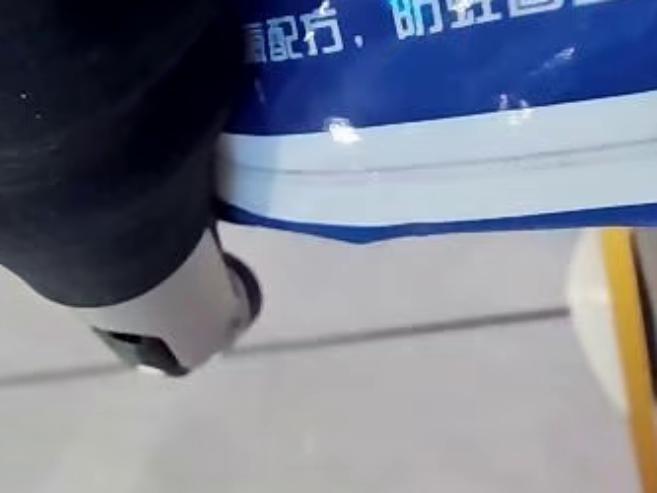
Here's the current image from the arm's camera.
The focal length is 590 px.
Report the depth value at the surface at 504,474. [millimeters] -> Approximately 648 millimeters.
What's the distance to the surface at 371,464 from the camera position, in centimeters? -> The depth is 68.1 centimeters.
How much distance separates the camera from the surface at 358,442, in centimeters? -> Approximately 66.7 centimeters.
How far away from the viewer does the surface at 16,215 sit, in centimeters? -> Somewhere near 6.9 centimeters.
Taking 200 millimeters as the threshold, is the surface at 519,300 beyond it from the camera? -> Yes
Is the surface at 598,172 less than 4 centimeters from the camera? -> No
